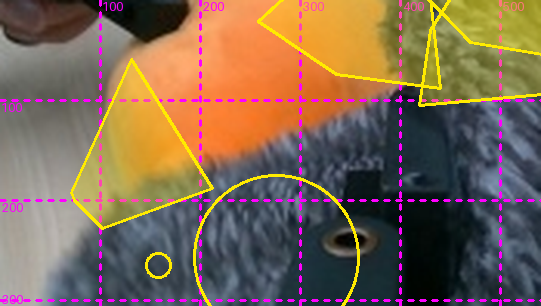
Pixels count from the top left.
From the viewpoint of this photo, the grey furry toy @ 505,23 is 8.6 cm away.
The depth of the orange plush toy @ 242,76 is 21.3 cm.
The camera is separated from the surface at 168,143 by 21.5 cm.
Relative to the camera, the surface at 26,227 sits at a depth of 32.8 cm.
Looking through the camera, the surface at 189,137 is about 21.2 cm away.
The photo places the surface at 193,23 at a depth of 23.2 cm.
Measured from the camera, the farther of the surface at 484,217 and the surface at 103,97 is the surface at 103,97.
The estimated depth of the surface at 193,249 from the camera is 10.3 cm.
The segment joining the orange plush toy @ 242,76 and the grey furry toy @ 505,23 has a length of 13.3 cm.
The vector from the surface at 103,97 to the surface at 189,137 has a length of 19.3 cm.
